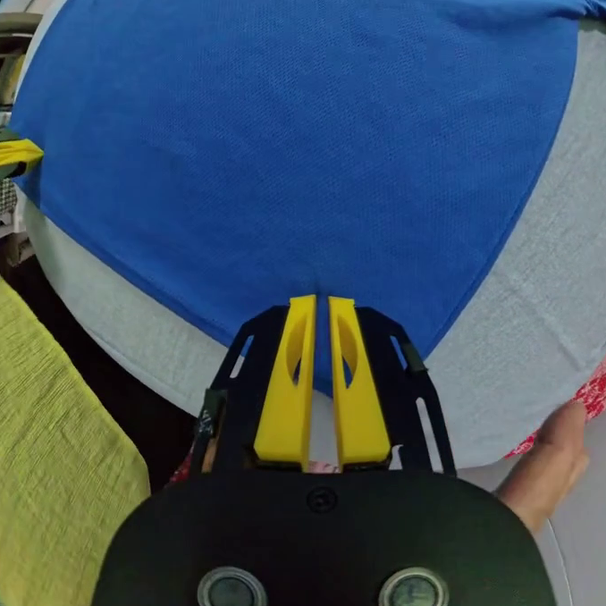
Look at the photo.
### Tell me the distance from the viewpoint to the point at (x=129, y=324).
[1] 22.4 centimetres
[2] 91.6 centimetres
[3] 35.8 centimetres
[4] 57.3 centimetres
[1] 22.4 centimetres

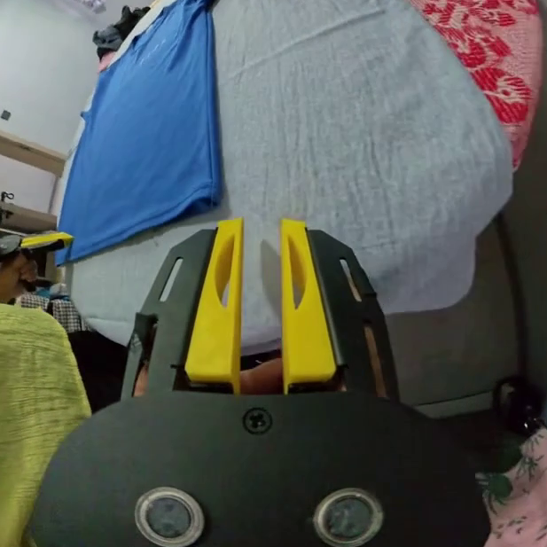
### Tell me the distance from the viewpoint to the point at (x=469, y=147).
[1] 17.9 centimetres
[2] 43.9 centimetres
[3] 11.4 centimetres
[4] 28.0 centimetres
[3] 11.4 centimetres

